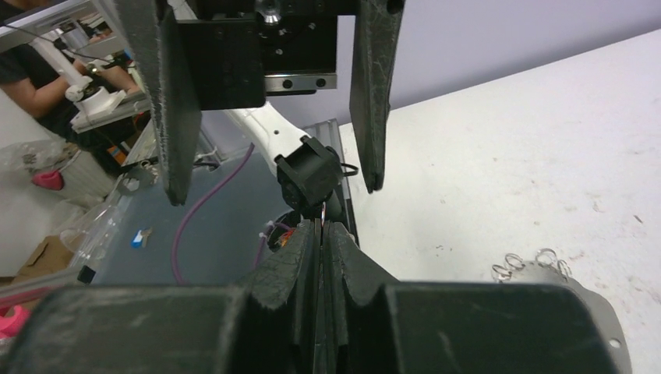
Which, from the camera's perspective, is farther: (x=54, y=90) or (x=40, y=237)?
(x=40, y=237)

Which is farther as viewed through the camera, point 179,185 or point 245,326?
point 179,185

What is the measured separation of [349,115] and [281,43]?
573 mm

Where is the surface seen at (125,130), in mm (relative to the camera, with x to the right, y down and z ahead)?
(-816, -226, 1354)

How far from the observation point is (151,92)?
137 millimetres

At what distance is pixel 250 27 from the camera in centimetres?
17.1

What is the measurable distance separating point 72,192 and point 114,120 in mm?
1548

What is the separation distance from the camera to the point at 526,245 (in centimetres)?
42.8

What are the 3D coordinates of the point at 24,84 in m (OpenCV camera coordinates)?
(-1.103, -0.371, 1.215)

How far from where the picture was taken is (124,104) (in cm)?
121.5

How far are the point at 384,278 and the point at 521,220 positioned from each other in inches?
17.54

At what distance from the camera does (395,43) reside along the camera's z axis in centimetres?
14.8

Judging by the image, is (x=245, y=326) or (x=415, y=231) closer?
(x=245, y=326)

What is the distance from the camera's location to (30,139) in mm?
2174

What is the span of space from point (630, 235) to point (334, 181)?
36.4cm

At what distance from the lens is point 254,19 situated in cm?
17.1

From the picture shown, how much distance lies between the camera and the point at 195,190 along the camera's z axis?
734 millimetres

